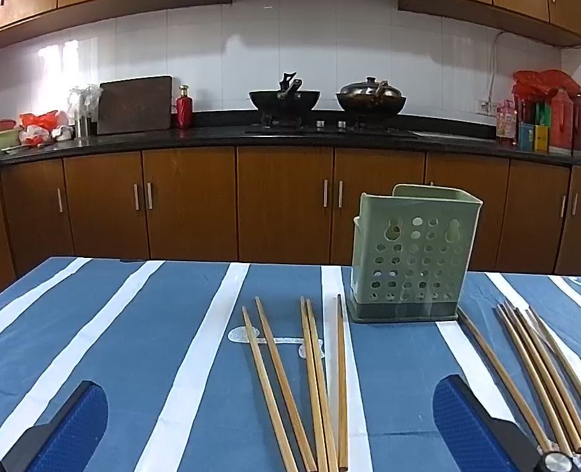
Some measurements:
Operator: How far is the green perforated utensil holder at (413, 254) from me, looking through this camera (cm)? Tell me briefly.
Robot: Close to 39.9cm.
Operator: How far is the spot at (244, 229) from me, looking through this camera (cm)? Tell me briefly.
Robot: Close to 157.7cm.
Operator: How far is the table at (18, 365) from me, looking through this camera (cm)? Tell me briefly.
Robot: Close to 30.2cm.
Operator: How far is the spot at (266, 302) from me, looking through this camera (cm)? Tell me briefly.
Robot: Close to 46.4cm.
Operator: How far is the spot at (86, 447) from me, looking through this camera (cm)? Tell me briefly.
Robot: Close to 8.7cm.
Operator: How far is the spot at (55, 121) from me, looking through this camera (cm)? Tell me briefly.
Robot: Close to 184.9cm.
Operator: Camera distance of the spot at (239, 332) (cm)? Tell me briefly.
Robot: Roughly 39.8cm from the viewpoint.
Operator: What depth would a depth sensor at the camera report for the spot at (141, 334) (cm)? Tell me briefly.
Robot: 38.2cm, roughly.
